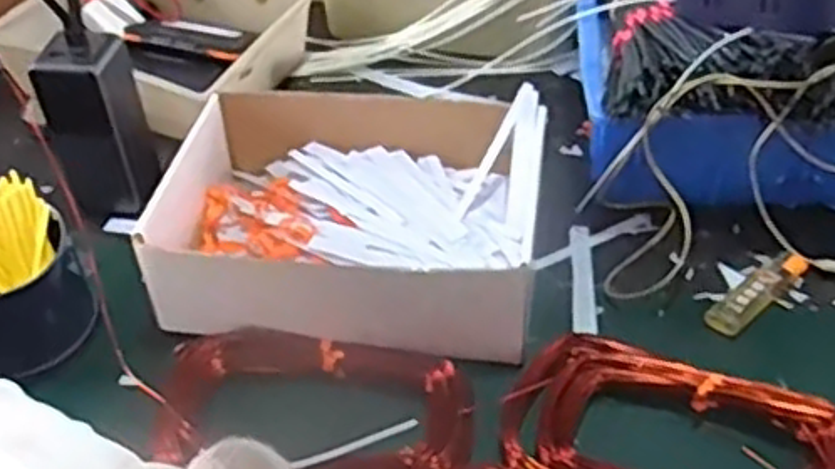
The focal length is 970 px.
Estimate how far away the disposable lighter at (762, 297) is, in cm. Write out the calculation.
Endpoints: (709, 330), (801, 254)
Actual size ≈ 7.7 cm
Size in the image = √((801 − 709)² + (330 − 254)²) = 119 px
Depth = focal length × actual size / size in the image = 970 × 7.7 / 119 = 62.8 cm
